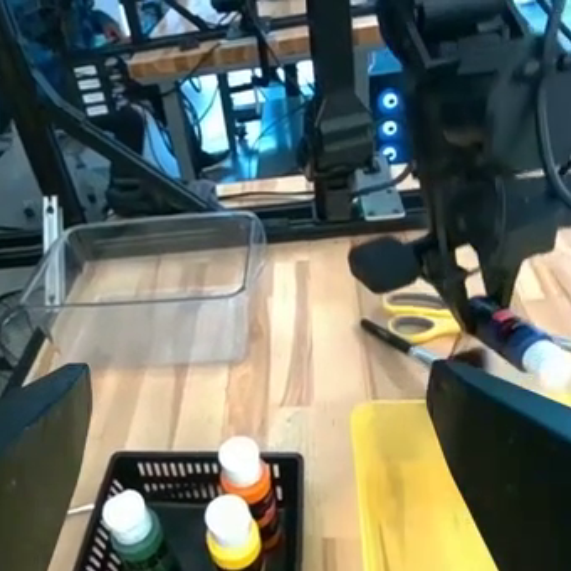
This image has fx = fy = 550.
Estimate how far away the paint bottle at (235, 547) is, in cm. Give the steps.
Real size ≈ 3.2 cm
Edges: (211, 553), (261, 542)
Size in the image = √((261 − 211)² + (553 − 542)²) = 51 px
Depth = focal length × real size ÷ size in the image = 550 × 3.2 ÷ 51 = 34.5 cm
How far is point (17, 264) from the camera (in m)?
0.82
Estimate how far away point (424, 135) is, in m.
0.39
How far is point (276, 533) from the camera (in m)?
0.39
